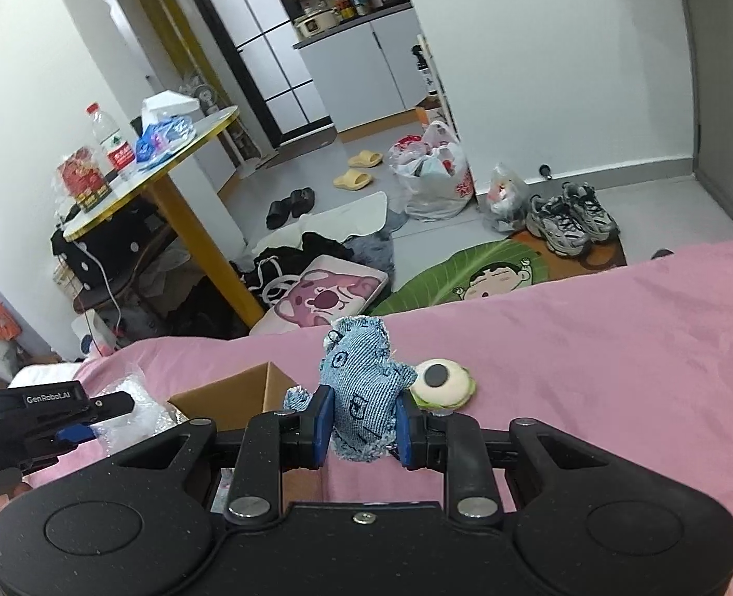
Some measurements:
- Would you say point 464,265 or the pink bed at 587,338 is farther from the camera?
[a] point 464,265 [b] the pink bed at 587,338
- a
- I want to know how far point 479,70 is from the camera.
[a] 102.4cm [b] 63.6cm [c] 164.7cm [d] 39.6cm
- a
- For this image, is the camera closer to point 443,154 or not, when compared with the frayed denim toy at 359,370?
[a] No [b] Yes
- a
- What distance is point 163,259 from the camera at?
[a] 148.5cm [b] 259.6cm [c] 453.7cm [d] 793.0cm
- a
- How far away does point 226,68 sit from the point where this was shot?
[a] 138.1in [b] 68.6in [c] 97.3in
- c
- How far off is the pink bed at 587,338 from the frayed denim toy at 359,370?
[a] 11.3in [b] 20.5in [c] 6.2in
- a
